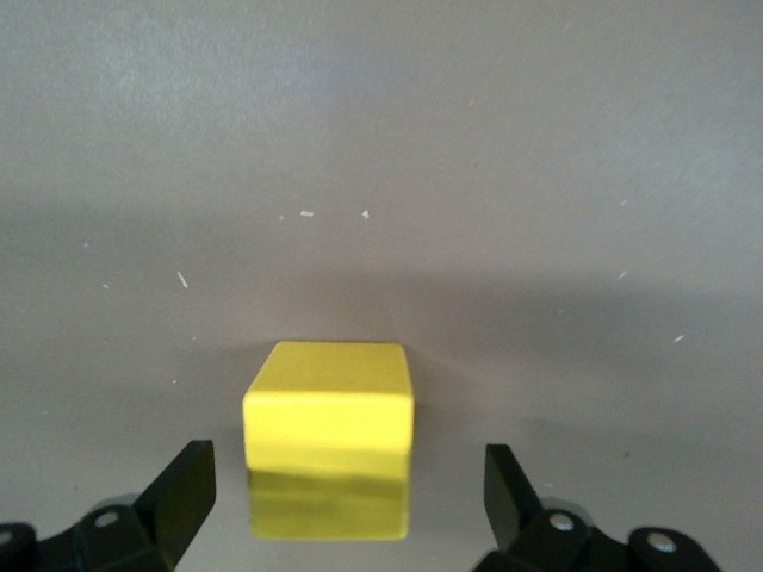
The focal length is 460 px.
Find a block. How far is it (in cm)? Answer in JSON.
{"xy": [327, 404], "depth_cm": 13.4}
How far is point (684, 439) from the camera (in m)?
0.187
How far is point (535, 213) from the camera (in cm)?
16.9
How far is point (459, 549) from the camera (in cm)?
19.9
